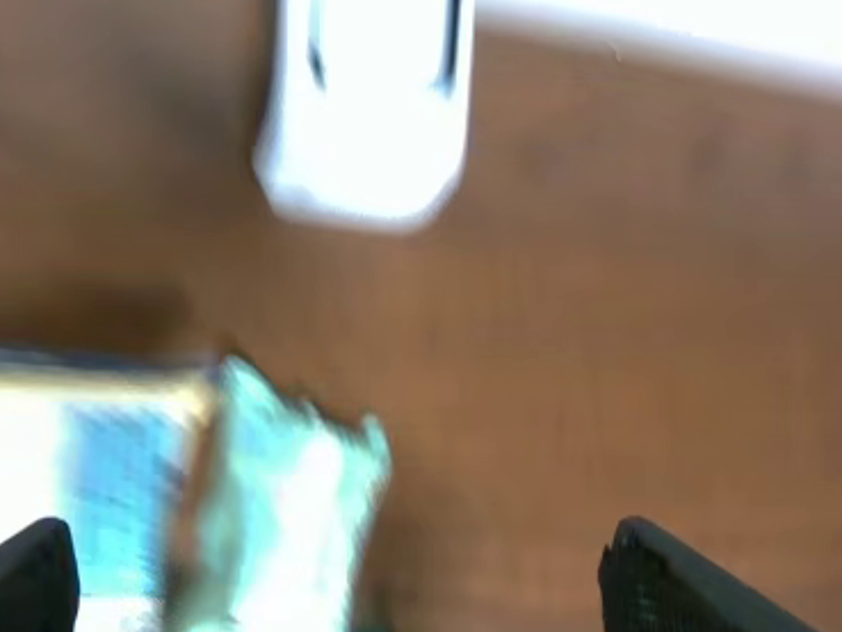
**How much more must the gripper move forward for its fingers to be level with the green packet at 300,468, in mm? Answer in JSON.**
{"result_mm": 180}

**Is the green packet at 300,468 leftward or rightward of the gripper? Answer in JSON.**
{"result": "left"}

